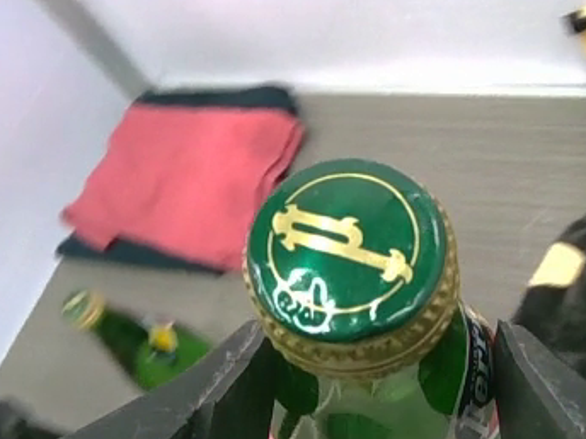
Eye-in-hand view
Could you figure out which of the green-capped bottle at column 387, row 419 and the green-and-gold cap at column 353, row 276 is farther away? Farther: the green-capped bottle
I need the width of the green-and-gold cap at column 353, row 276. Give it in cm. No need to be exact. Around 4 centimetres, I'd say.
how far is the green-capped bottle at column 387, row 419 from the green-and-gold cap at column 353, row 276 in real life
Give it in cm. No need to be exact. Looks like 4 centimetres.
